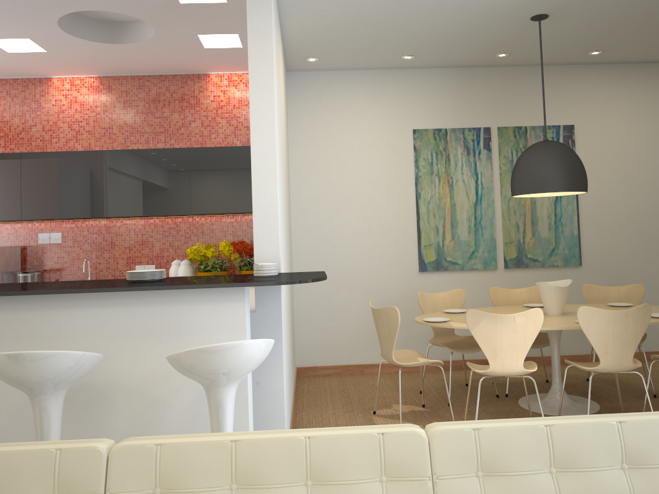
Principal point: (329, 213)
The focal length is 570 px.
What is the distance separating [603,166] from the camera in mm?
6089

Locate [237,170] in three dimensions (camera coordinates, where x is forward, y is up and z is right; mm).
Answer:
(5591, 425, -906)

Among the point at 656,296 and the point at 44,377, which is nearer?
the point at 44,377

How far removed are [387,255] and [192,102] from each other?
2585 mm

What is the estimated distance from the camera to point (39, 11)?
430 centimetres

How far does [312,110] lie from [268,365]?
3271mm

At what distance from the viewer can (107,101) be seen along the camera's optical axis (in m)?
5.92

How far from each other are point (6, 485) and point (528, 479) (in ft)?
4.10

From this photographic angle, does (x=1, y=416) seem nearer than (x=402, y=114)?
Yes

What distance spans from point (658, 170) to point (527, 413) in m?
3.29

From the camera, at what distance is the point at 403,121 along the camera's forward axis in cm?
603

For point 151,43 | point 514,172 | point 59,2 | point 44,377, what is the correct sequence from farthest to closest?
point 151,43
point 514,172
point 59,2
point 44,377

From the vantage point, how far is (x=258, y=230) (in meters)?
3.45

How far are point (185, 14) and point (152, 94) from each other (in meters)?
1.70

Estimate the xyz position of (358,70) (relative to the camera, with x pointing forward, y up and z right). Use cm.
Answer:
(604, 152, 30)

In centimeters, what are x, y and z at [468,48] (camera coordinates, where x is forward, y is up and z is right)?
(551, 159, 135)

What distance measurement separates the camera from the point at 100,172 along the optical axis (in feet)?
18.2

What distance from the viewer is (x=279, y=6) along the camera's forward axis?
14.3ft

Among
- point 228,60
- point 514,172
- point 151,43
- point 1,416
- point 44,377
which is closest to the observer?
point 44,377

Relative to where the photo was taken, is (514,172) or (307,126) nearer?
(514,172)

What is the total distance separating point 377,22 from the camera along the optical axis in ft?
15.6

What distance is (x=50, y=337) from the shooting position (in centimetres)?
276

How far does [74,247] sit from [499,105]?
15.3ft
